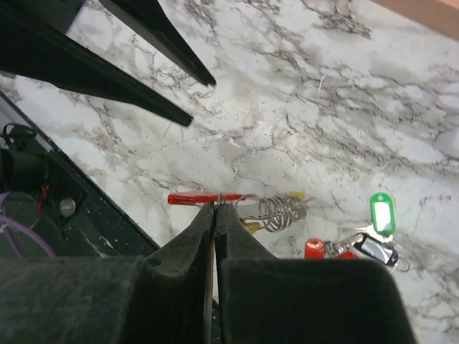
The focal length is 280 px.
depth of the green tag: 31 centimetres
the green tag long side: 5 centimetres
